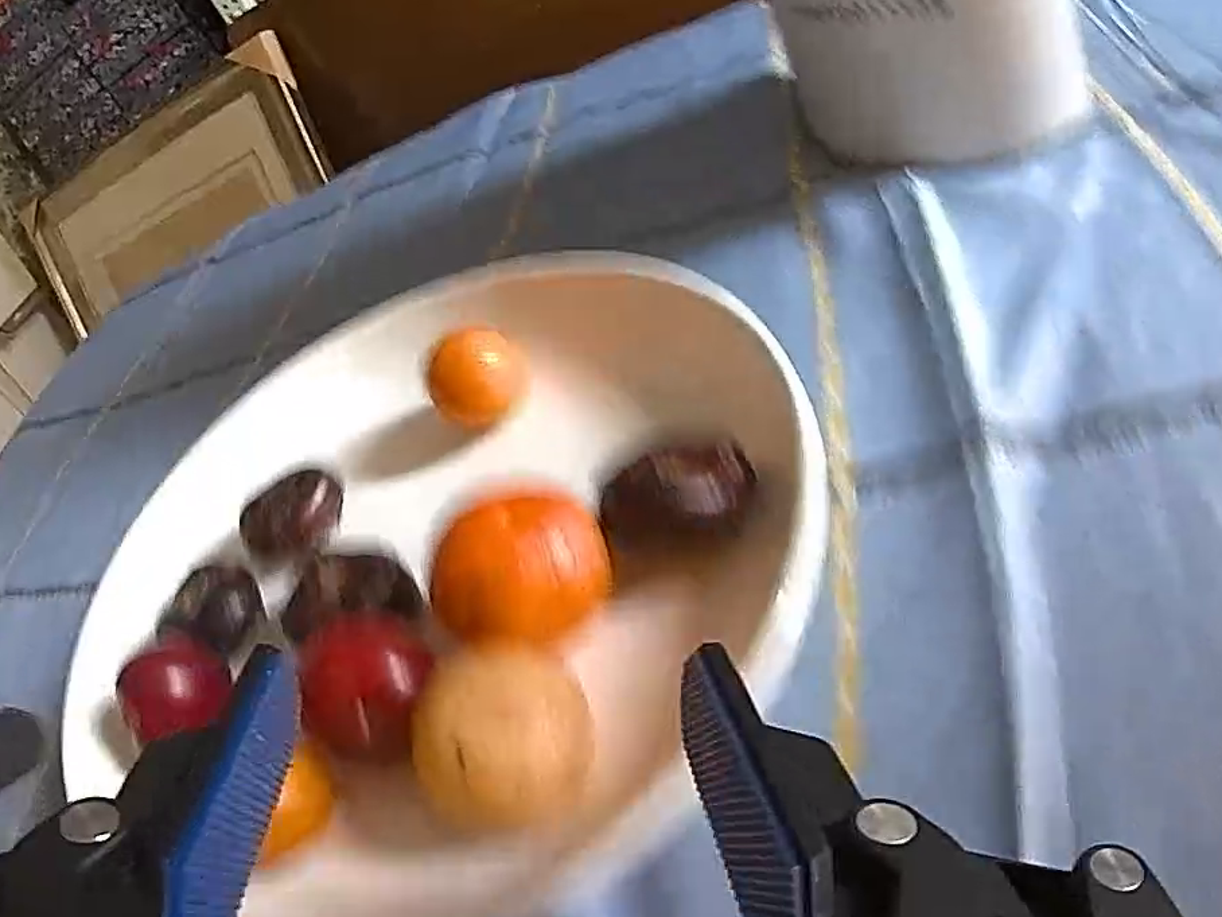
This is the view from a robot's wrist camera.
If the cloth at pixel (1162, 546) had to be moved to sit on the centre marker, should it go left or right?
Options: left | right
left
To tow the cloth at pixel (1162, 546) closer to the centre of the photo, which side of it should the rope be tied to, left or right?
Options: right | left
left
